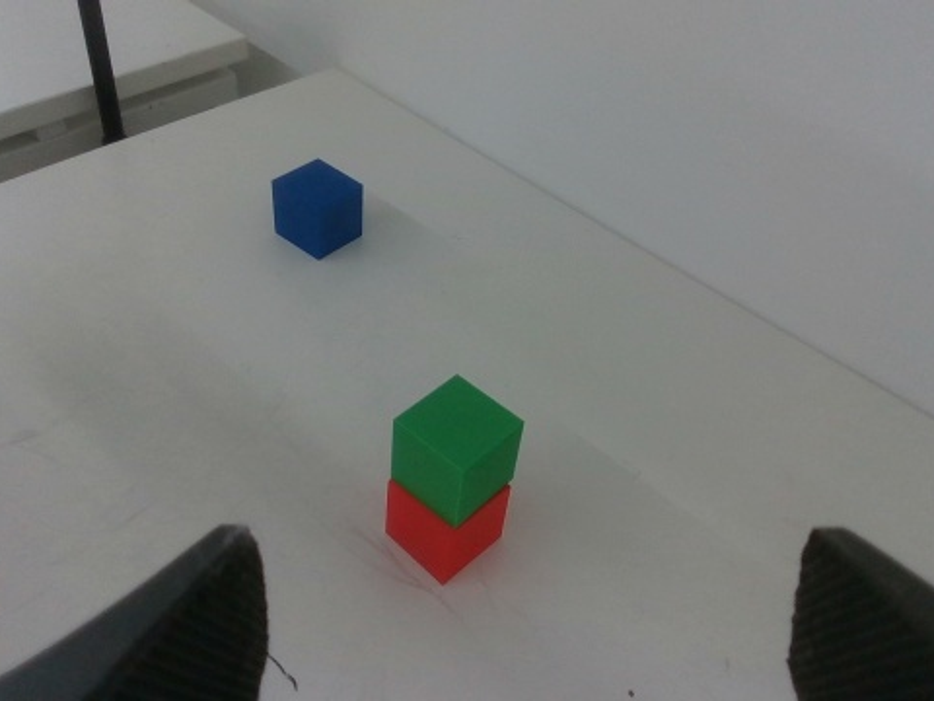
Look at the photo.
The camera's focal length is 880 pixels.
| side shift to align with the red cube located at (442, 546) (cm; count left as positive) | 3 |
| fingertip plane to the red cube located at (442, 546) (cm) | 33 |
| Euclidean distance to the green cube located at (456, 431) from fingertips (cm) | 34 |
